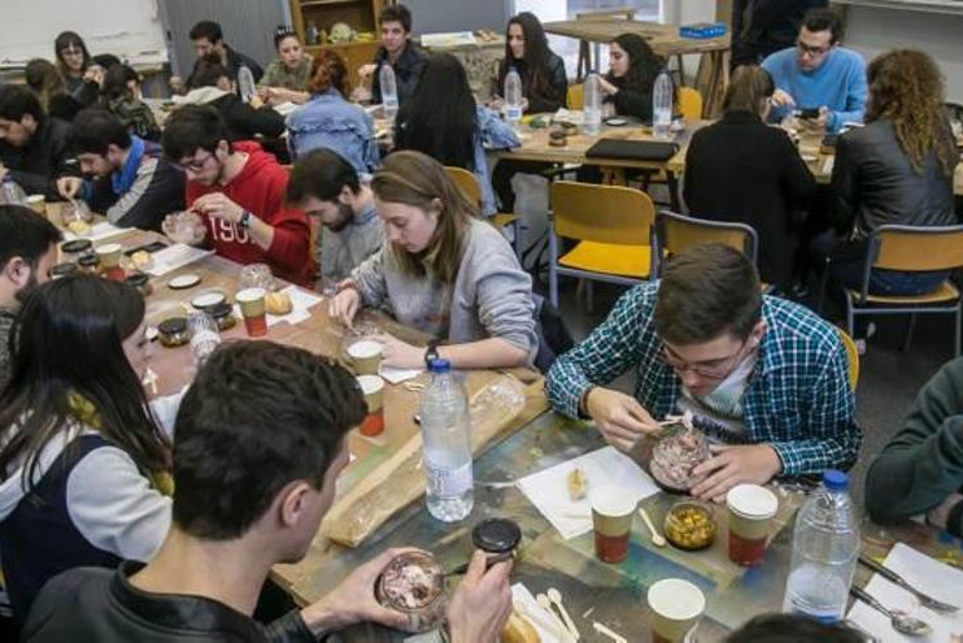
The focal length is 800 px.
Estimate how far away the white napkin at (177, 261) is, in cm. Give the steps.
Endpoints: (148, 273), (204, 249)
True span ≈ 25.0 cm
Span in pixels = √((204 - 148)² + (273 - 249)²) = 61 px
Distance = focal length × true span / span in pixels = 800 × 25.0 / 61 = 327.9 cm
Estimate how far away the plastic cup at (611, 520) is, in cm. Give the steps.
Endpoints: (617, 489), (602, 561)
True span ≈ 13.8 cm
Span in pixels = √((617 - 602)² + (561 - 489)²) = 74 px
Distance = focal length × true span / span in pixels = 800 × 13.8 / 74 = 149.2 cm
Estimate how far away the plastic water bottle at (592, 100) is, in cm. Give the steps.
Endpoints: (592, 73), (592, 135)
True span ≈ 38.0 cm
Span in pixels = 135 - 73 = 62 px
Distance = focal length × true span / span in pixels = 800 × 38.0 / 62 = 490.3 cm
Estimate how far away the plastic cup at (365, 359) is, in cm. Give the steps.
Endpoints: (345, 356), (381, 356)
True span ≈ 10.0 cm
Span in pixels = 381 - 345 = 36 px
Distance = focal length × true span / span in pixels = 800 × 10.0 / 36 = 222.2 cm
